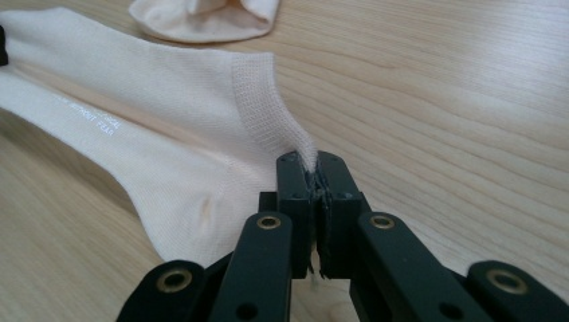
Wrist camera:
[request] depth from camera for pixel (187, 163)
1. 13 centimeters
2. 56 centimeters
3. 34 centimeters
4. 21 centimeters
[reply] 1. 13 centimeters
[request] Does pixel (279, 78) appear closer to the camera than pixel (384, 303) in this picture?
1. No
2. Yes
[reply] 1. No
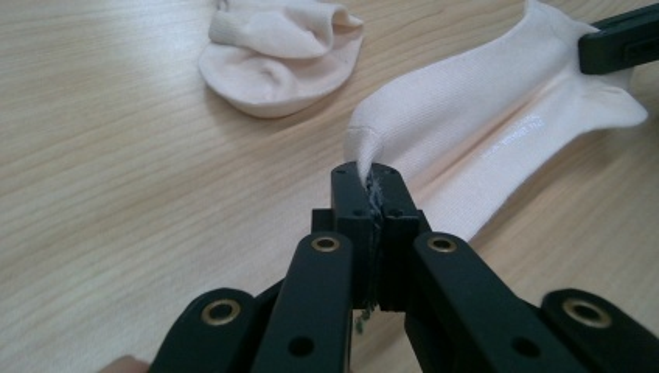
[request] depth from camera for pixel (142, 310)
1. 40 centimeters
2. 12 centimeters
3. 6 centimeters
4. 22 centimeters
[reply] 2. 12 centimeters
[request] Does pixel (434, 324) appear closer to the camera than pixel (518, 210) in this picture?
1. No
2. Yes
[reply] 2. Yes
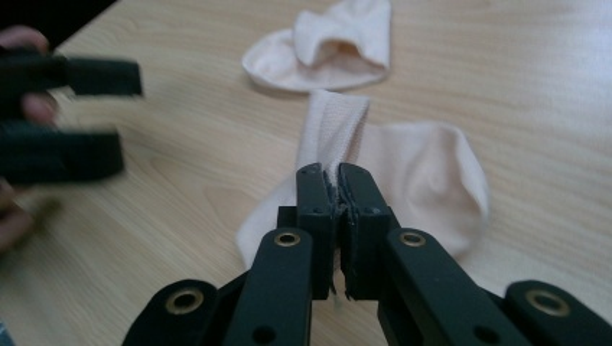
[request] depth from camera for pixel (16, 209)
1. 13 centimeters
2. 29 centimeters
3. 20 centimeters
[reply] 3. 20 centimeters
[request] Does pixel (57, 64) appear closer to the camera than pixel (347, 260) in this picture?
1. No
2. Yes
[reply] 1. No
